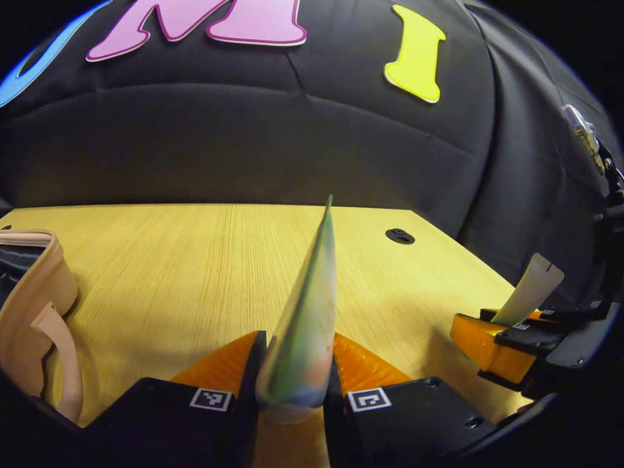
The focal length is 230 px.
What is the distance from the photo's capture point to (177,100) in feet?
0.800

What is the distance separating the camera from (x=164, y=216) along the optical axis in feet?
1.069

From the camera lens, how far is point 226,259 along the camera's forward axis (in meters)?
0.261

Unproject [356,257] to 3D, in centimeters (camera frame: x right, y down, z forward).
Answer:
(6.1, 3.5, 30.8)

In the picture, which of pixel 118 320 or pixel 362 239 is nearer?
pixel 118 320

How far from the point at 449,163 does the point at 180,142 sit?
54.9 cm

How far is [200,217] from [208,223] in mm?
26

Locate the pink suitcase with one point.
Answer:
(23, 308)

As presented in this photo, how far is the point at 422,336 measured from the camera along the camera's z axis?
19.1 centimetres

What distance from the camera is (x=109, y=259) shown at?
8.05 inches

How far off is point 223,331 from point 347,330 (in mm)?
110

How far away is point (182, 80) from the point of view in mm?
224

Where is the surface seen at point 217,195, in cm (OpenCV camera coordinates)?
(-16.6, -7.9, 37.7)

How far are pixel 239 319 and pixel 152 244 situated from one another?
0.180 m

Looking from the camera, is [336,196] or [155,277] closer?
[155,277]

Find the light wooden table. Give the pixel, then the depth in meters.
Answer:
(177,271), 0.223 meters

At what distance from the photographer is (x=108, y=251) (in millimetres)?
215

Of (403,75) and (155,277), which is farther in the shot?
(403,75)

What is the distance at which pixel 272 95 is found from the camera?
29.1cm
